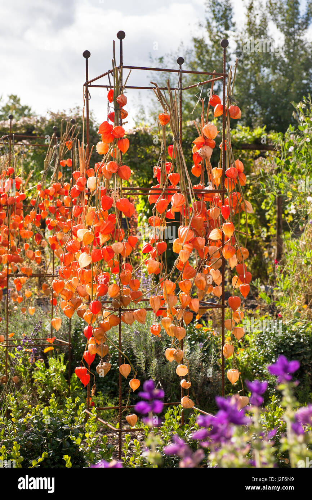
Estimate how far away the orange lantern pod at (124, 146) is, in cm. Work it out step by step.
Edge pixels: (123, 138), (123, 153)
True span ~ 4.7 cm
Apparent span = 153 - 138 = 15 px
Focal length ~ 1140 px
Distance from the camera = focal length * true span / apparent span = 1140 * 4.7 / 15 = 357.2 cm
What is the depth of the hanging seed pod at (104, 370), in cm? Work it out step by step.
Edge pixels: (109, 363), (99, 376)
True span ~ 5.2 cm
Apparent span = sqrt((109 - 99)**2 + (376 - 363)**2) = 16 px
Distance from the camera = focal length * true span / apparent span = 1140 * 5.2 / 16 = 370.5 cm
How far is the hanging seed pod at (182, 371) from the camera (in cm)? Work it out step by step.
Edge pixels: (181, 364), (181, 376)
True span ~ 3.8 cm
Apparent span = 376 - 364 = 12 px
Distance from the camera = focal length * true span / apparent span = 1140 * 3.8 / 12 = 361.0 cm
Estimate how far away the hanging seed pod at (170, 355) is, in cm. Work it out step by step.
Edge pixels: (171, 347), (171, 362)
True span ~ 4.6 cm
Apparent span = 362 - 347 = 15 px
Distance from the camera = focal length * true span / apparent span = 1140 * 4.6 / 15 = 349.6 cm
